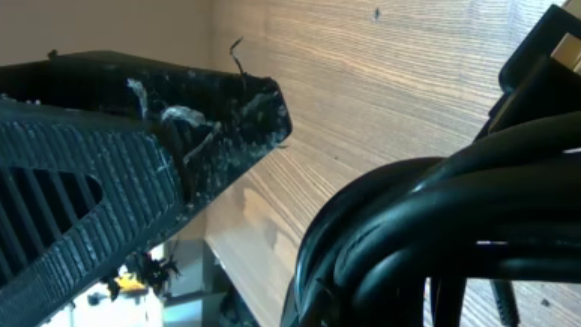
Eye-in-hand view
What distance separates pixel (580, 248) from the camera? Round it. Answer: about 3 inches
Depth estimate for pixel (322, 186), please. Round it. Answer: about 21 inches
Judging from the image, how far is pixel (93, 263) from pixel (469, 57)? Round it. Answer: about 11 inches
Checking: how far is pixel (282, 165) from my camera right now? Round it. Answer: about 25 inches
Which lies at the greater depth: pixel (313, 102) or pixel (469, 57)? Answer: pixel (313, 102)
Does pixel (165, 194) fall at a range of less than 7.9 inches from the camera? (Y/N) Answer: Y
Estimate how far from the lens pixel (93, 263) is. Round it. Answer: about 4 inches
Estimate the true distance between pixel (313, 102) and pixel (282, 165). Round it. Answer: about 5 inches
